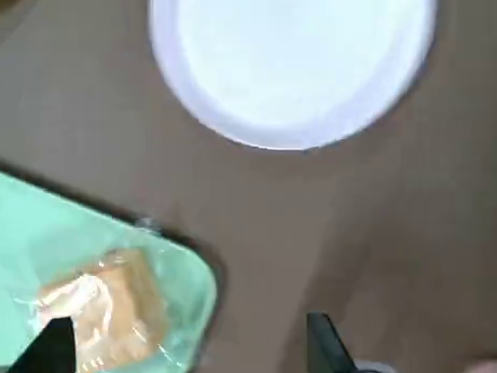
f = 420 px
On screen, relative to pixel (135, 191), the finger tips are lower.
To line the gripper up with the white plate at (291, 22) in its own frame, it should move 2.4 inches right and 5.7 inches up.
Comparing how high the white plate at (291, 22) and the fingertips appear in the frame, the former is higher.
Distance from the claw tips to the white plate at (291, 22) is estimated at 8.7 inches.
